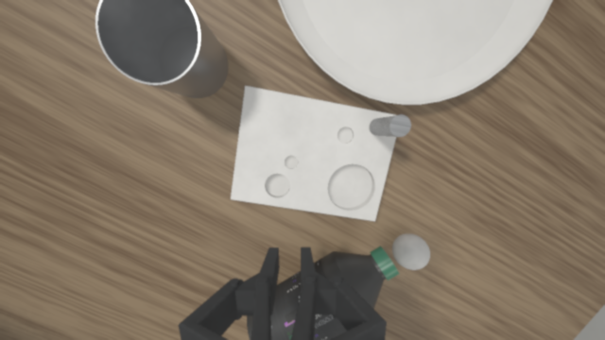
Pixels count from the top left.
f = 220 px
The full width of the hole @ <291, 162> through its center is 1.4 centimetres.
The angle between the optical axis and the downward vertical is 11 degrees.
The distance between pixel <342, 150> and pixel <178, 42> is 18.5 centimetres.
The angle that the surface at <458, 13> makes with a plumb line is 90 degrees.
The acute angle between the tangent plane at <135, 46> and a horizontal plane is 89 degrees.
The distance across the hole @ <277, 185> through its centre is 2.6 centimetres.
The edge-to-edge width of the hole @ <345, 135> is 1.7 centimetres.
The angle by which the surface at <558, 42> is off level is 0 degrees.
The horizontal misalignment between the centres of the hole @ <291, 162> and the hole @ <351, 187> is 6.8 centimetres.
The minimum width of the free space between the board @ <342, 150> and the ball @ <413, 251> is 3.2 centimetres.
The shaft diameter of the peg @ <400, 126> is 1.7 centimetres.
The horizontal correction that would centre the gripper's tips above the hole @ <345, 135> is 10.1 centimetres.
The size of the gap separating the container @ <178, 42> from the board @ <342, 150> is 2.2 centimetres.
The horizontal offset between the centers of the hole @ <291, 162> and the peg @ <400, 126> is 9.3 centimetres.
